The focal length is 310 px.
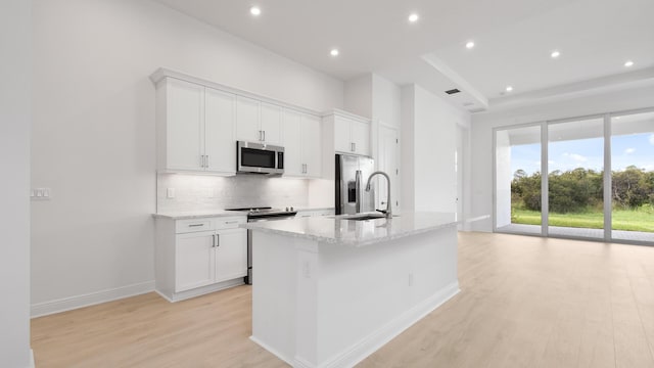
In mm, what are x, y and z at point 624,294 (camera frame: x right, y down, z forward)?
(3344, 1245, 3461)

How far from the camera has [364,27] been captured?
419cm

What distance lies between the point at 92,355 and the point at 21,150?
1462 millimetres

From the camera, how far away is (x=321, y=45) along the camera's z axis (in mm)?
4730

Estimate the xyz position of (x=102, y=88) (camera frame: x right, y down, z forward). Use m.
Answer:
(-2.39, -1.02, 3.28)

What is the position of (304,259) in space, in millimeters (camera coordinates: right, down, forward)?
(-145, 474, 1946)

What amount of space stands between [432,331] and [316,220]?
1.33 metres

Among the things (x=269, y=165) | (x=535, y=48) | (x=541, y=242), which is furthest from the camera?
(x=541, y=242)

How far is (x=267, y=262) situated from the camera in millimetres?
2256

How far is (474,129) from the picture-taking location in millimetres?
8922

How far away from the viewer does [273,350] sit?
86.1 inches

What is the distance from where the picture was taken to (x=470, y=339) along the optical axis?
2412mm

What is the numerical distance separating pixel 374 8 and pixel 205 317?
12.7 ft

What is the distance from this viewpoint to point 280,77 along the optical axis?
5059mm

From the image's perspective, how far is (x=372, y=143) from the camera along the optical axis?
19.0 feet

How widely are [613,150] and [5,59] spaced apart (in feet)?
32.3

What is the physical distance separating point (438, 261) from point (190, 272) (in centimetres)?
265

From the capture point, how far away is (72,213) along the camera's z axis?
3.08 metres

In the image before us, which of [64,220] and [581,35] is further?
[581,35]

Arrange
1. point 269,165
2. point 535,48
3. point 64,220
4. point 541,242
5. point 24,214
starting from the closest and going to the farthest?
point 24,214 → point 64,220 → point 269,165 → point 535,48 → point 541,242

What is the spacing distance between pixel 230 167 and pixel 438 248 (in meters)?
2.71

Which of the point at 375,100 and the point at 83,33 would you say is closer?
the point at 83,33

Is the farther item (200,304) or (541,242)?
(541,242)
